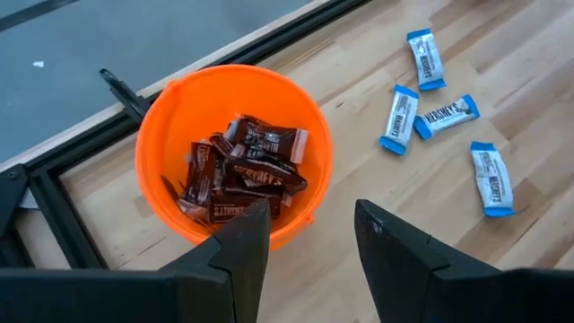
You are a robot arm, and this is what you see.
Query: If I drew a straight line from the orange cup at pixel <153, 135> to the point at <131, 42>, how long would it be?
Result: ~142.0 centimeters
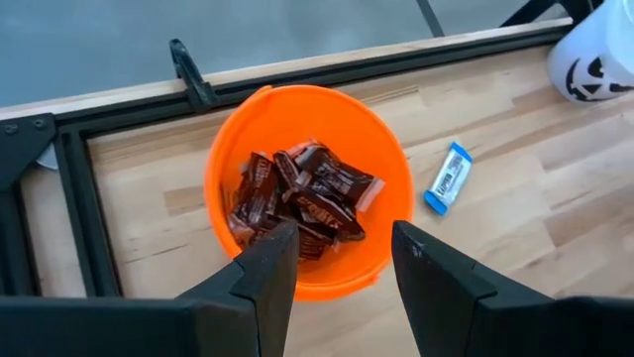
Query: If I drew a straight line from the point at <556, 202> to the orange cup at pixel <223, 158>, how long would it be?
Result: ~43.6 centimeters
